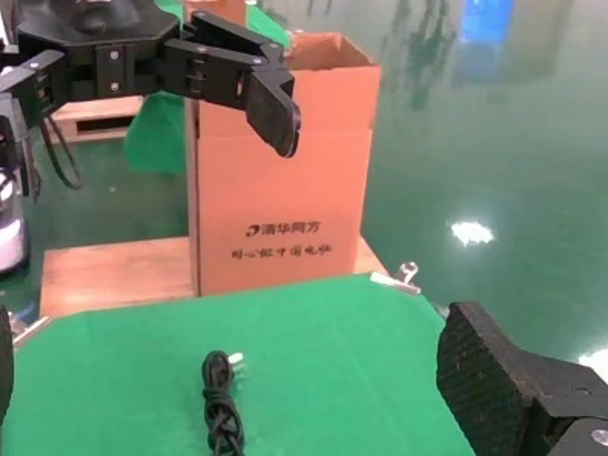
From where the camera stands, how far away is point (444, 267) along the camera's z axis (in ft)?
7.134

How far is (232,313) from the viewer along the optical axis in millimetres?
933

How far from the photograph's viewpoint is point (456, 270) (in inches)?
85.32

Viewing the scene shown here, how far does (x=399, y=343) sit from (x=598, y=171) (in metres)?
2.174

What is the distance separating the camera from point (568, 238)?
93.17 inches

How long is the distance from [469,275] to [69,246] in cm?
130.2

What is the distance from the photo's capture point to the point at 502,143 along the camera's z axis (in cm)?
301.1

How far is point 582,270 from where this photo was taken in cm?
220.2

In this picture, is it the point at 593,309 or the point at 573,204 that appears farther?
the point at 573,204

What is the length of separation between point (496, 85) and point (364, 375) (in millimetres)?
3027

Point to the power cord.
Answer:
[224, 422]

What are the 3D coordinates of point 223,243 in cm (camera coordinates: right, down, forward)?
(-19.0, 3.6, 154.4)

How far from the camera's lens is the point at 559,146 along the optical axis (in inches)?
117.71

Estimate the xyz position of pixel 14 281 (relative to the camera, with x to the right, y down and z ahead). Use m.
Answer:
(-0.943, 0.171, 2.062)

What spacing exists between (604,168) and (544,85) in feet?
3.115

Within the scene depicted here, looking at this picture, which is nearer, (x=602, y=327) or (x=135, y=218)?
(x=602, y=327)

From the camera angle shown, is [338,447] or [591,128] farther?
[591,128]

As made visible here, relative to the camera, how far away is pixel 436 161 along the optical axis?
2.832 m
